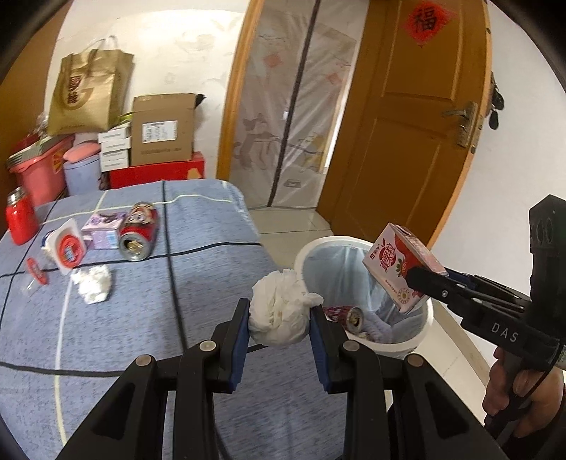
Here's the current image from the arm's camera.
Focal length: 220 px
Of the two, point (112, 255) and point (444, 125), the one nearest the camera is point (112, 255).
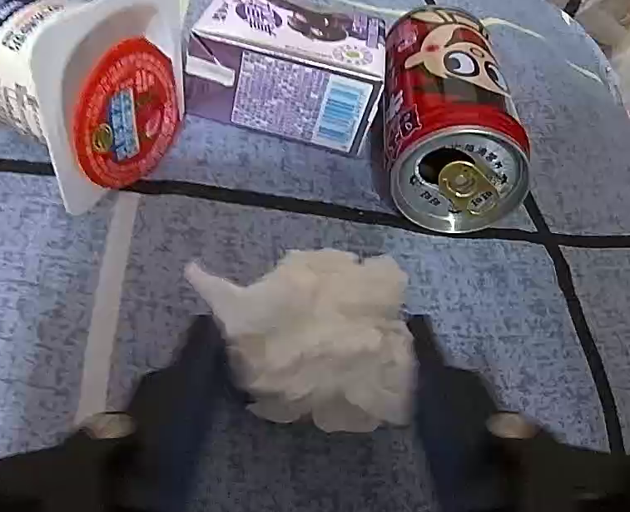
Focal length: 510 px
Of the two, point (232, 410) and point (451, 474), the one nearest the camera is point (451, 474).
